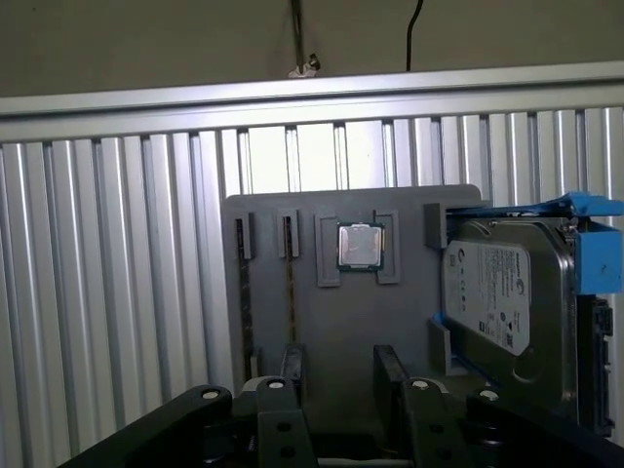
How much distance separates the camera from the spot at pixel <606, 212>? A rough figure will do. 15 cm.
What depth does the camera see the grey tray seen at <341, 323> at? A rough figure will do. 31 cm.
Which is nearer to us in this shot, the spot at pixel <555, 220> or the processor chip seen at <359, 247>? The spot at pixel <555, 220>.
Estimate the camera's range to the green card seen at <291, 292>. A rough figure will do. 31 cm.
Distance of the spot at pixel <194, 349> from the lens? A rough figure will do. 32 cm.
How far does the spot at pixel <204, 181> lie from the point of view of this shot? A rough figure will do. 31 cm.
